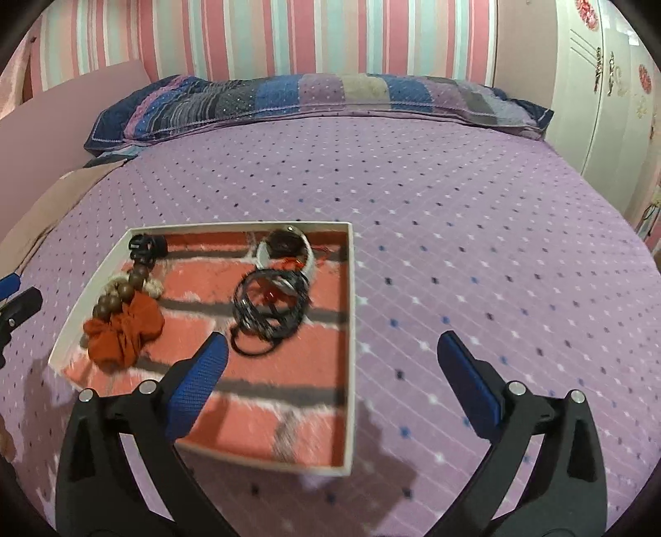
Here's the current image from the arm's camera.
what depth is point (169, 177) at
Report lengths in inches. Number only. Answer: 19.7
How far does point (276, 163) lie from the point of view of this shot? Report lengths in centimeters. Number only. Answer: 48.2
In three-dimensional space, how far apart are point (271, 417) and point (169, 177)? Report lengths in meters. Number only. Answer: 0.577
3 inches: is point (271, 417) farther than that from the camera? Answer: Yep
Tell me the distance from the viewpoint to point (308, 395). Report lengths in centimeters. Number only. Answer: 17.9
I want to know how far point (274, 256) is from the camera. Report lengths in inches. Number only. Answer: 11.0
